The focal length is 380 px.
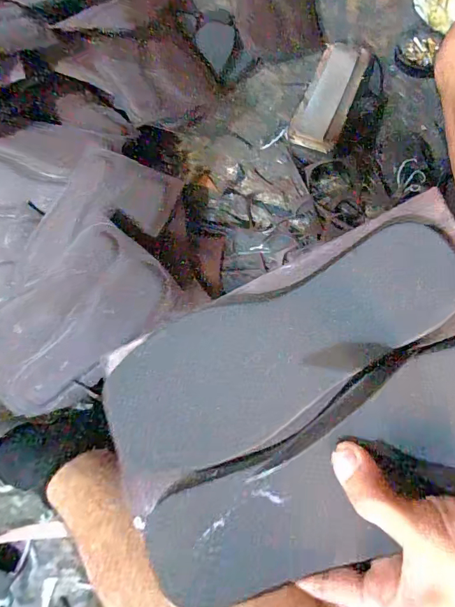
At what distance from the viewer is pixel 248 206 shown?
0.65m

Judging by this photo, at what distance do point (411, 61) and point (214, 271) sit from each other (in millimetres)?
525

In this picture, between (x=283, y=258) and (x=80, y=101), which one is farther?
(x=80, y=101)

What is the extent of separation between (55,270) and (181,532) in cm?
42.7

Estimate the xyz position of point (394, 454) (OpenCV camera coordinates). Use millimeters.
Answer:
(97, 80, 230)

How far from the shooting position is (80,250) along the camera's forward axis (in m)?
0.59

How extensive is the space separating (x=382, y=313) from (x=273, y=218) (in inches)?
16.91

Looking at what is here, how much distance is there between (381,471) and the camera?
0.23 meters

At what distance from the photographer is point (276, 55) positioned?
654mm

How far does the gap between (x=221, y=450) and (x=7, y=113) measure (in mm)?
695

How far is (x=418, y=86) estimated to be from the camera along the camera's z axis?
1.871 feet

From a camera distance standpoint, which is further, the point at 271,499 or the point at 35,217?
the point at 35,217

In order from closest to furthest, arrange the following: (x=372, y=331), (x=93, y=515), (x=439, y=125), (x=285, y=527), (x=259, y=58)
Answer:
(x=372, y=331) < (x=285, y=527) < (x=93, y=515) < (x=439, y=125) < (x=259, y=58)

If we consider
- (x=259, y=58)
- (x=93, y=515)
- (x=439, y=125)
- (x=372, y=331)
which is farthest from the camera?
(x=259, y=58)

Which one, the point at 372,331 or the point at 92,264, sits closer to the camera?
the point at 372,331

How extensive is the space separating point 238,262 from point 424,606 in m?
0.47

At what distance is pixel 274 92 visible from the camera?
650 mm

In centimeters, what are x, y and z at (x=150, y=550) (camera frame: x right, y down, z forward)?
(-3.8, 13.8, 29.4)

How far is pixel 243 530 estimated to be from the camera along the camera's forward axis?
0.27 meters

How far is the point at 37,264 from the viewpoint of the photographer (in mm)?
628

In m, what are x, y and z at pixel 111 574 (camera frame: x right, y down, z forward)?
(-0.078, 0.197, 0.395)

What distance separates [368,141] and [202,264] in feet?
1.12

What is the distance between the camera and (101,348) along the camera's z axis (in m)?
0.60
